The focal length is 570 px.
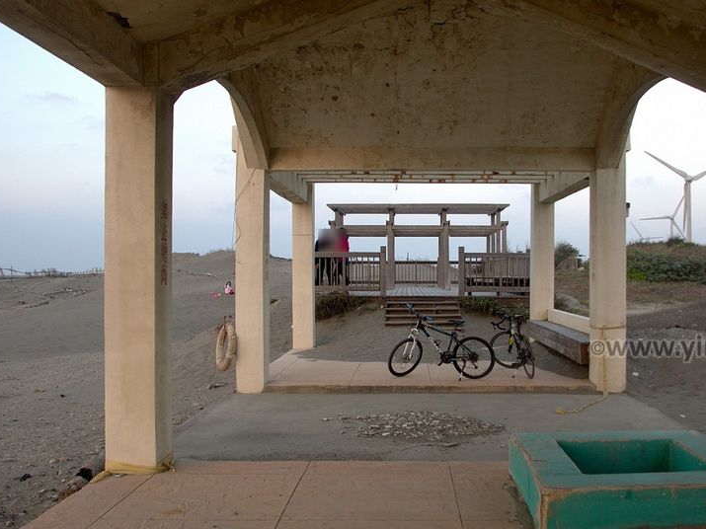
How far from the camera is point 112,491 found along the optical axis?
462 centimetres

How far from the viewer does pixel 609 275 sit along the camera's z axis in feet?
27.4

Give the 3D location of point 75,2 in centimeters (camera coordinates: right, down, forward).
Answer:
(-188, -179, 406)

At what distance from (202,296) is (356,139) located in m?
20.7

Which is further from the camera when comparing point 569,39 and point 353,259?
point 353,259

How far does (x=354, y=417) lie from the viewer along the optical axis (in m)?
7.23

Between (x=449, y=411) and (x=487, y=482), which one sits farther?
(x=449, y=411)

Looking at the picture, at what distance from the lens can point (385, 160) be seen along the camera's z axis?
28.1 ft

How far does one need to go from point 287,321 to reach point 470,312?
539 cm

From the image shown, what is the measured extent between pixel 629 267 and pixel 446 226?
540 inches

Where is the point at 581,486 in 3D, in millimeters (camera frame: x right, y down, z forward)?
(1423, 1382, 3476)

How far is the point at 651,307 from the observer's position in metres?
19.2

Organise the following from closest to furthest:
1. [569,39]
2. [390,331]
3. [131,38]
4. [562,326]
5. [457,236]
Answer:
[131,38] < [569,39] < [562,326] < [390,331] < [457,236]

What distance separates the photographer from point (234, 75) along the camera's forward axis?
711 cm

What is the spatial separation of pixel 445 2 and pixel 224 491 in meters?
4.86

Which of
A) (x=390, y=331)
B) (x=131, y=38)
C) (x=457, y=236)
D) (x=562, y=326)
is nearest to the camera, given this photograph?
(x=131, y=38)

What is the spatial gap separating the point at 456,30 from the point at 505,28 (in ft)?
1.92

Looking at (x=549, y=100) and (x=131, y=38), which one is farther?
(x=549, y=100)

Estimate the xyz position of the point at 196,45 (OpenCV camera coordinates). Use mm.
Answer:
(-1347, -1894, 5058)

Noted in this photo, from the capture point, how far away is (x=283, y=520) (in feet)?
13.1

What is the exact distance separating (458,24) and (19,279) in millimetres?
44430

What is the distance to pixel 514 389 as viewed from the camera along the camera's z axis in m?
8.58

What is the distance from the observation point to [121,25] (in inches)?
182
